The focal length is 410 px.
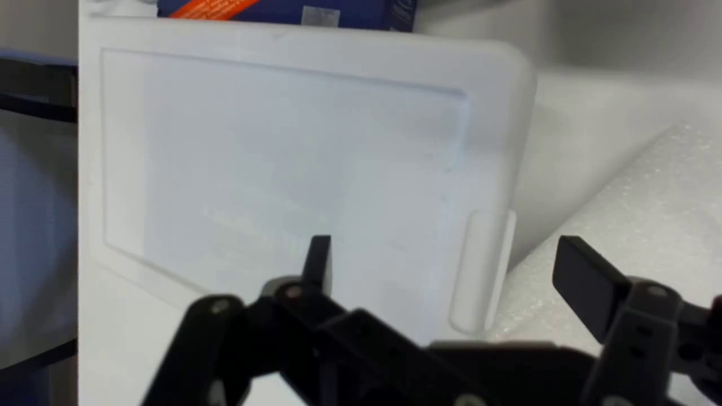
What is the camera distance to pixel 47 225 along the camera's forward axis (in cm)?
67.7

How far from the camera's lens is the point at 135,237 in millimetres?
319

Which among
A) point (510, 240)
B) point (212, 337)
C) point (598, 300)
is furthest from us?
point (510, 240)

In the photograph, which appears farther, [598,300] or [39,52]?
[39,52]

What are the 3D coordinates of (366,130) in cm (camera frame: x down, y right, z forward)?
(-3.6, 0.1, 20.2)

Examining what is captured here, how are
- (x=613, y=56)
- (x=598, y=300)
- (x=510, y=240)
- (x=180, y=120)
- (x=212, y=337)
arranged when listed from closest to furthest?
(x=212, y=337) < (x=598, y=300) < (x=510, y=240) < (x=613, y=56) < (x=180, y=120)

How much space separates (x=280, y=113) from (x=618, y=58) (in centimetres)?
17.2

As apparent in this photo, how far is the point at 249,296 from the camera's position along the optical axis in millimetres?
265

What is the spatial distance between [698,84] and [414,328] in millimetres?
168

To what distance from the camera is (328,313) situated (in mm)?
102

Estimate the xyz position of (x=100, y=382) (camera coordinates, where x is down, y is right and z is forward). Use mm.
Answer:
(209, -308, 484)

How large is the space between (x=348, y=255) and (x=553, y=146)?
121 mm

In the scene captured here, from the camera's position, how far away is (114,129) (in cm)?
31.3

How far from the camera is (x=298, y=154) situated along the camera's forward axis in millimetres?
228

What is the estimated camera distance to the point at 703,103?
0.184 m

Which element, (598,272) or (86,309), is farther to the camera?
(86,309)

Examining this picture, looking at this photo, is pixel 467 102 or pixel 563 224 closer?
pixel 467 102

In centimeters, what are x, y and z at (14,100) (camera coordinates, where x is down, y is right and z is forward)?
(-14.6, -49.1, 58.4)

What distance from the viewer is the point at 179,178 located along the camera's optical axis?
0.284 metres

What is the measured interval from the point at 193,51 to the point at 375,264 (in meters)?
0.177

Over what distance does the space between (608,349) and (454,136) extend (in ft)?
0.361

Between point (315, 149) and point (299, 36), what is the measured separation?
59mm

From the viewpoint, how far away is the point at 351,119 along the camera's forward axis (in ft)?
0.677
